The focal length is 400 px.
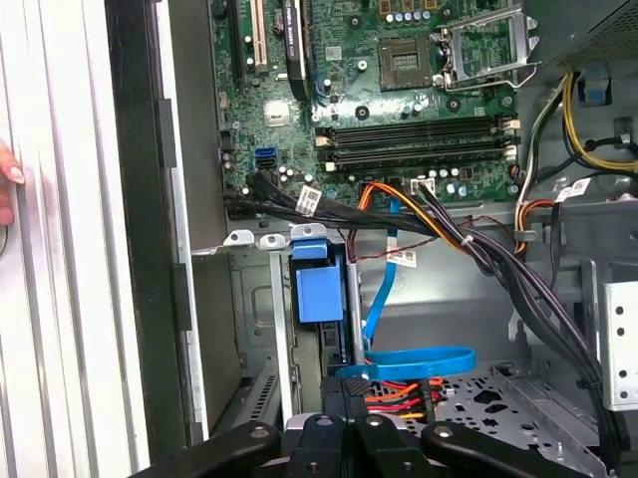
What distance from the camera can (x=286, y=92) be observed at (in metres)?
0.329

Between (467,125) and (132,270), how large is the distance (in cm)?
27.1

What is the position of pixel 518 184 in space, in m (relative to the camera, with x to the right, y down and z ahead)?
(0.164, -0.048, 0.318)

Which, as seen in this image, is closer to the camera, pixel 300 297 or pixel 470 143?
pixel 300 297

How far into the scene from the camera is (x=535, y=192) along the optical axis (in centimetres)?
32.6

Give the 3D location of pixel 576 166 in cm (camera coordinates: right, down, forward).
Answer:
(21.6, -6.4, 32.5)

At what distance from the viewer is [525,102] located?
0.329 metres

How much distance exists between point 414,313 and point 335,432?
254 mm

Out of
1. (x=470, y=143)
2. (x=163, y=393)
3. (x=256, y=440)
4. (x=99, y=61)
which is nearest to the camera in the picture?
(x=256, y=440)

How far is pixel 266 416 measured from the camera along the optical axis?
0.839ft

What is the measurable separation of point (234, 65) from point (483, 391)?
332 mm

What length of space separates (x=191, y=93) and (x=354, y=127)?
128mm

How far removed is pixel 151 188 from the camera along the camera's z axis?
17.7cm

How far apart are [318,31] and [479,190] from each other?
0.616 ft

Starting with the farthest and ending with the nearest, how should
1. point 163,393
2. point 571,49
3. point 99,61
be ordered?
point 99,61 > point 571,49 > point 163,393

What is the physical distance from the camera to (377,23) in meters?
0.323

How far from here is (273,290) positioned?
196mm

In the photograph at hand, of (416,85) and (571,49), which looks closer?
(571,49)

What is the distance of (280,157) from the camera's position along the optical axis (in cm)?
33.0

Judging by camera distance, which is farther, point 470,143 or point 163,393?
point 470,143

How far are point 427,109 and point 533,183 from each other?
0.345ft

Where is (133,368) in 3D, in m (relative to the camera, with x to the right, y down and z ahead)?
(-0.169, 0.116, 0.363)

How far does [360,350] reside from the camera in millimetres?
203
